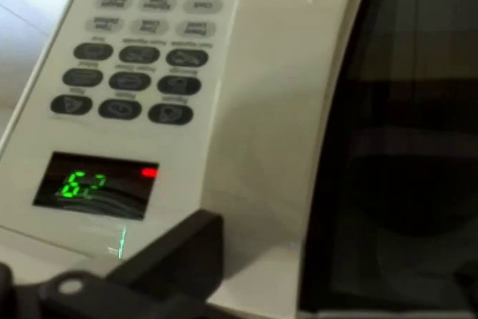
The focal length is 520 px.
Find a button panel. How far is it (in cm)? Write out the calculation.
Pixel: (143, 53)
Endpoints: (119, 54), (160, 54)
Span in pixels = 160 - 119 = 41 px
Actual span ≈ 1.5 cm
Depth = focal length * actual span / span in pixels = 520 * 1.5 / 41 = 19.0 cm
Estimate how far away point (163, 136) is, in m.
0.172
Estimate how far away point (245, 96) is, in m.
0.153
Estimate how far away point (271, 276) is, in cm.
13.9
